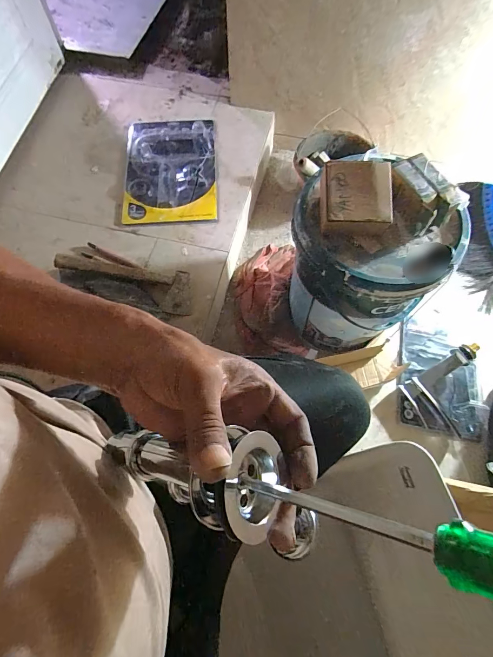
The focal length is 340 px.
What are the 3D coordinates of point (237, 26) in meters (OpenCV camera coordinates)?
(-0.028, -0.899, 1.015)

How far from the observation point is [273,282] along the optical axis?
918mm

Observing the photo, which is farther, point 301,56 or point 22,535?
point 301,56

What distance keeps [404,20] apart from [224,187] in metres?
0.613

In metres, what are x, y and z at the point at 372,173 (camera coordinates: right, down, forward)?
(0.214, -0.262, 0.577)

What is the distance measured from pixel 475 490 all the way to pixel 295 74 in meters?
1.157

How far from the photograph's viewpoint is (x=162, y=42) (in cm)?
123.0

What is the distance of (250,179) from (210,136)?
196 millimetres

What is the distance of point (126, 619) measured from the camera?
0.232 metres

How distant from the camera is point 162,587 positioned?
10.95 inches

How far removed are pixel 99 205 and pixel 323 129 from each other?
2.315 ft

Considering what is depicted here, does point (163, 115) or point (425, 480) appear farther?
point (163, 115)

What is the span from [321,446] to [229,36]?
47.98 inches

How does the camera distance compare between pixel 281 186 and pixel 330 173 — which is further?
pixel 281 186

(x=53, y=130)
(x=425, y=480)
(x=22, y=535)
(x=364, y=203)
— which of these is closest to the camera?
(x=22, y=535)

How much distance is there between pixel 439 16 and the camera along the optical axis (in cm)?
84.4

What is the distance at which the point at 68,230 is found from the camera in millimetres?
921

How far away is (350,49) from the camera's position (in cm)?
94.1

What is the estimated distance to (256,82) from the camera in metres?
1.096

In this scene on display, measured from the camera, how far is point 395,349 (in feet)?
2.930

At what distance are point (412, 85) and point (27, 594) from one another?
50.94 inches

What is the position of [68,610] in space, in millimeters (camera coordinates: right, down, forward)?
(-105, 166, 201)

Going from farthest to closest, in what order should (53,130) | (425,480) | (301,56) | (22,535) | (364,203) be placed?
(53,130) → (301,56) → (364,203) → (425,480) → (22,535)
